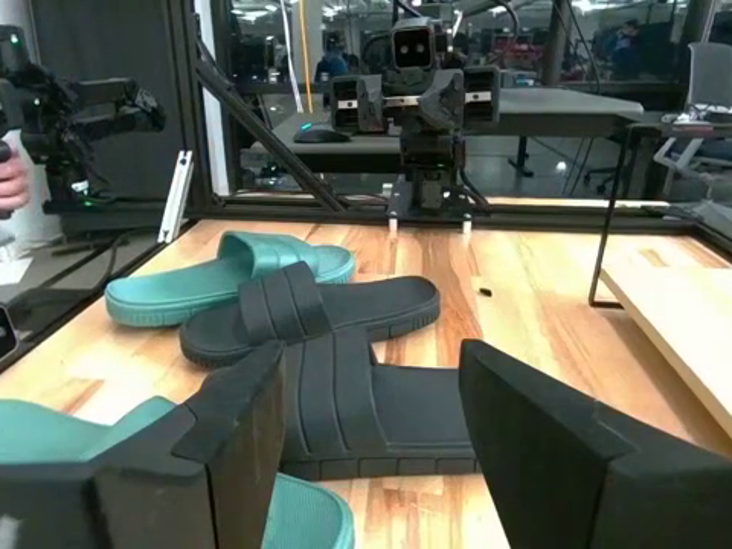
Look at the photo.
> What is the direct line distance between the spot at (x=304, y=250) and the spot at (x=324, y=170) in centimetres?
57.1
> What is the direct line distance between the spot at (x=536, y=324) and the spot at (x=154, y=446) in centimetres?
47.3
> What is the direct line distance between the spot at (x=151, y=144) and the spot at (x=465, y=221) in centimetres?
51.0
